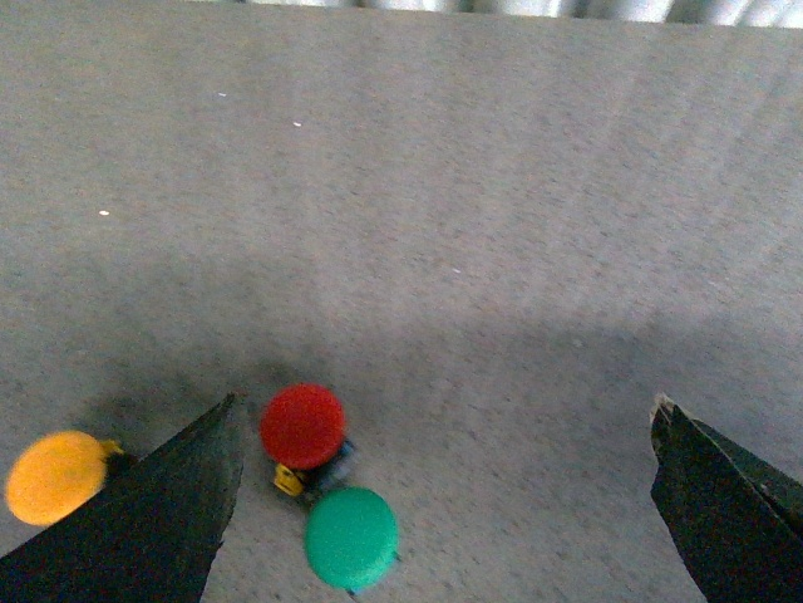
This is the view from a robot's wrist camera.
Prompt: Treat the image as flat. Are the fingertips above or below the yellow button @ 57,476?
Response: above

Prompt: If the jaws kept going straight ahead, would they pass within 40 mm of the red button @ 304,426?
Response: no

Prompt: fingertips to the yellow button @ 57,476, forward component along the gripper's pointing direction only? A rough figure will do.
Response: 62 mm

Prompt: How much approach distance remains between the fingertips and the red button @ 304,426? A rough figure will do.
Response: 77 mm

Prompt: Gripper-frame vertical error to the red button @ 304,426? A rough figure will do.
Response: 75 mm down

